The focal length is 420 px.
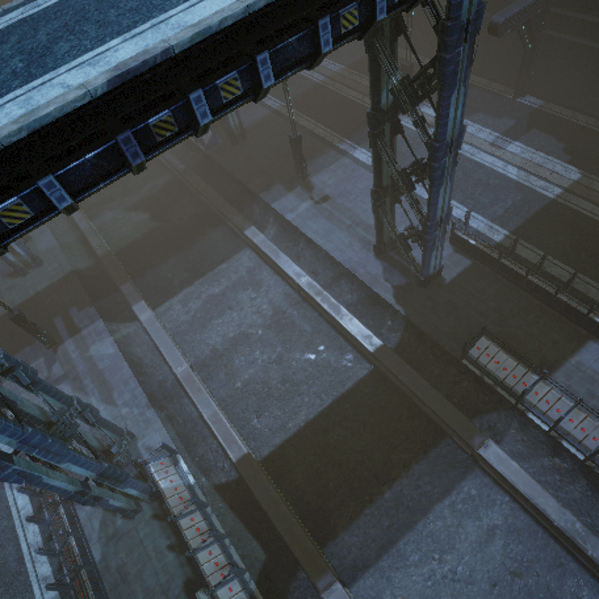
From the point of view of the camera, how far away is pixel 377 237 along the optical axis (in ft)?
58.9

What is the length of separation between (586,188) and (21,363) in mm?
22437

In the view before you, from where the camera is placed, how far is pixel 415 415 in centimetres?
1544

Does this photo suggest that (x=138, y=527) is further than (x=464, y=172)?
No

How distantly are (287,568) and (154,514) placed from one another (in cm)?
483

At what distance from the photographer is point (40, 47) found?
6691 millimetres

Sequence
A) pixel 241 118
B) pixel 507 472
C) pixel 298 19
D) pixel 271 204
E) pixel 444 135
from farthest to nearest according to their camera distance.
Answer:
pixel 241 118, pixel 271 204, pixel 507 472, pixel 444 135, pixel 298 19

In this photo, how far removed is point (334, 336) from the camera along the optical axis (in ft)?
59.2

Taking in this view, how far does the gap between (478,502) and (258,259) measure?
14.3m

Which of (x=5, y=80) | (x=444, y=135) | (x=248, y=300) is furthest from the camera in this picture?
(x=248, y=300)

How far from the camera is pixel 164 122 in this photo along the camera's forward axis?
7018 millimetres

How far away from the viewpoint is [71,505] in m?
14.4

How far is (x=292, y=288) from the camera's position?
2002 centimetres

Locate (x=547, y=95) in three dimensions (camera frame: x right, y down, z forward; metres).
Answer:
(12.91, -10.58, 22.87)

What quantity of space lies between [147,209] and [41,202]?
20087mm

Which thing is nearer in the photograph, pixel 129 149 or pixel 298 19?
pixel 129 149

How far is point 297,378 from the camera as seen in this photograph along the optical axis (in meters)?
17.2

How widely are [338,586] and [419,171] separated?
44.2ft

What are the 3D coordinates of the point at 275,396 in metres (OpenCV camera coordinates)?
(-1.01, 3.98, 16.90)

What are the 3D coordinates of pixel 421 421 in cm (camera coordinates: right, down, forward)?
(445, 452, 1529)

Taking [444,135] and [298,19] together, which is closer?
[298,19]

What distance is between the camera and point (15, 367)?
1078 cm

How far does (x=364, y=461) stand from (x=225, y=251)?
12816 millimetres
